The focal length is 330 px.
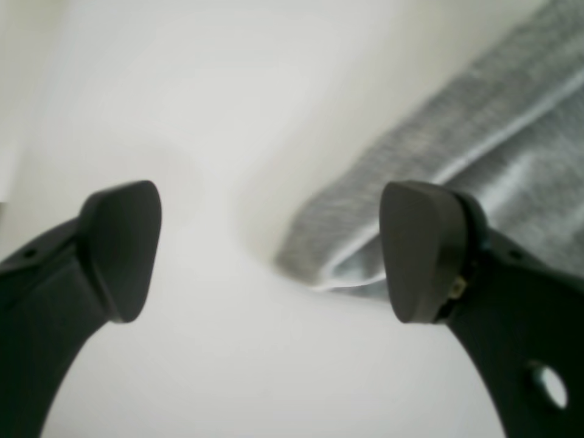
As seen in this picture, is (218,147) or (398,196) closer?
(398,196)

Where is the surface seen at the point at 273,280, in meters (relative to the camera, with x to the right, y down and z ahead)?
(-0.011, 0.034, 0.185)

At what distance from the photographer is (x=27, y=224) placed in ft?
0.627

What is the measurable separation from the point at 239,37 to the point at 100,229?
0.532 ft

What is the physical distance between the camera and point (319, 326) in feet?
0.595

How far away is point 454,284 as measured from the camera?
7.5 cm

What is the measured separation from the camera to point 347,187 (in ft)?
0.603

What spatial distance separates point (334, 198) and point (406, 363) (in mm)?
96

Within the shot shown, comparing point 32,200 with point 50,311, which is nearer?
point 50,311

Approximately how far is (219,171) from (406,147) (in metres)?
0.104

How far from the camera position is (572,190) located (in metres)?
0.171

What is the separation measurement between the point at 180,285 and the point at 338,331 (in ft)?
0.304

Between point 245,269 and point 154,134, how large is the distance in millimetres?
96

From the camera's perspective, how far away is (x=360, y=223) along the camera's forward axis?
0.580 ft

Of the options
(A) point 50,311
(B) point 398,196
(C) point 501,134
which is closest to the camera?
(A) point 50,311

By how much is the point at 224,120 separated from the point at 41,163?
4.48 inches

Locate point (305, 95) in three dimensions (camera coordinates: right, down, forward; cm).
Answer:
(0.8, -7.0, 19.0)

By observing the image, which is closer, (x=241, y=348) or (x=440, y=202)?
(x=440, y=202)

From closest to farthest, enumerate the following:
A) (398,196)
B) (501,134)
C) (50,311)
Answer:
(50,311) → (398,196) → (501,134)

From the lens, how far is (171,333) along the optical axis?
0.185 m

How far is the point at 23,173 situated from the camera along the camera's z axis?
0.635 ft

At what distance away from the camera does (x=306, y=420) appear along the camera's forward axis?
0.585ft

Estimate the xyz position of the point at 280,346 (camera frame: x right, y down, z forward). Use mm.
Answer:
(-6, 70, 182)
